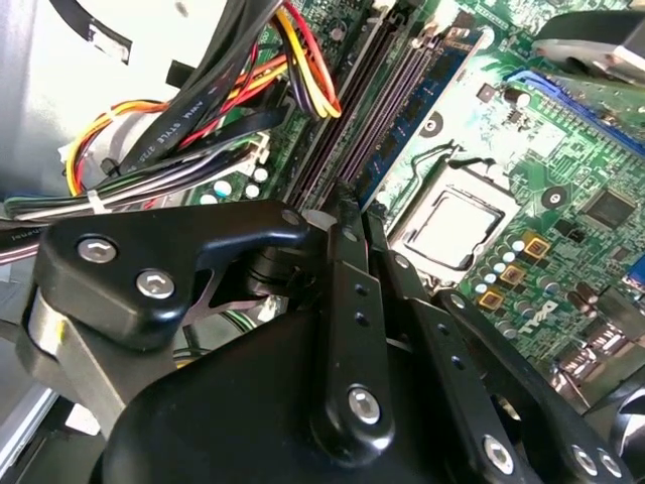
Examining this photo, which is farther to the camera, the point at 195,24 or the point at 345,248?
the point at 195,24

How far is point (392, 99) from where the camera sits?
16.3 centimetres

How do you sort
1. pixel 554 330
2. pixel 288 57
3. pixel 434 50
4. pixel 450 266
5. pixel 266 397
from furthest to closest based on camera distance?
pixel 554 330 > pixel 450 266 > pixel 434 50 > pixel 288 57 > pixel 266 397

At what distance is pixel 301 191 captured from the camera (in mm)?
181

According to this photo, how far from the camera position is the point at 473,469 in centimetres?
6.1

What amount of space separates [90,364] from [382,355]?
0.051 m

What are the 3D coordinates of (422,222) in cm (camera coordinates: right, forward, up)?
(4.9, 19.1, 0.8)

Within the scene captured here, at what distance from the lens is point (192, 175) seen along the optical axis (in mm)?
128

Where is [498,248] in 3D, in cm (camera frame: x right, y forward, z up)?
(9.0, 20.1, -0.4)

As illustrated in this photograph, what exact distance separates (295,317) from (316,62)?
6.2cm

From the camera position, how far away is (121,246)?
7.4 cm

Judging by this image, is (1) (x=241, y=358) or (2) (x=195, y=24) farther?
(2) (x=195, y=24)

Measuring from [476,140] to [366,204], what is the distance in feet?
0.208

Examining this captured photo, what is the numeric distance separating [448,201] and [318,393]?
0.142m

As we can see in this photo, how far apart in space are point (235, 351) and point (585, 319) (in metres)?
0.234

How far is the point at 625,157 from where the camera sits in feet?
0.600

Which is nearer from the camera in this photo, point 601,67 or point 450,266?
point 601,67

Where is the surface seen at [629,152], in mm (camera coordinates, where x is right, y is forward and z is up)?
(142, 182, 40)

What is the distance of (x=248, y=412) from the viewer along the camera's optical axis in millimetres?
61

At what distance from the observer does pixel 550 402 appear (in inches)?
3.55

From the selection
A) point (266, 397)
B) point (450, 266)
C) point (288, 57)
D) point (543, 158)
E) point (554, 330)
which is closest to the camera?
point (266, 397)

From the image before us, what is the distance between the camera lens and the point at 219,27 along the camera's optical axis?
0.334ft

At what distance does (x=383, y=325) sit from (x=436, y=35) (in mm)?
115
